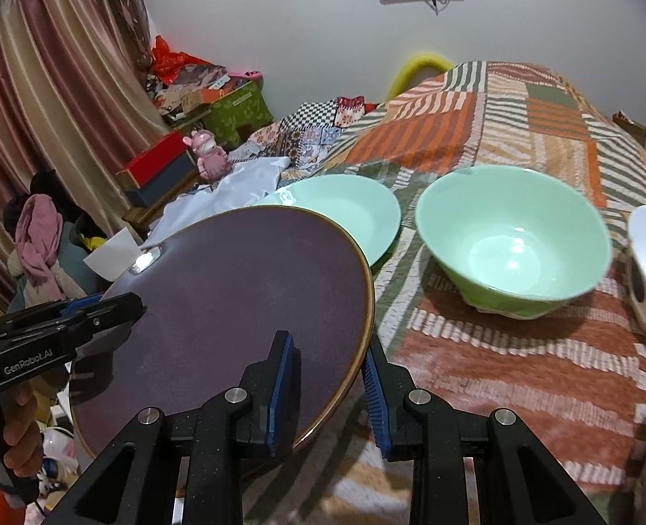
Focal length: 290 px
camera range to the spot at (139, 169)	848 mm
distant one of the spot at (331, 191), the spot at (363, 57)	the spot at (363, 57)
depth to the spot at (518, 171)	192 mm
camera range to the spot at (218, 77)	1478 mm
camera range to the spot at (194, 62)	1487 mm
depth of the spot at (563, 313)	140 mm
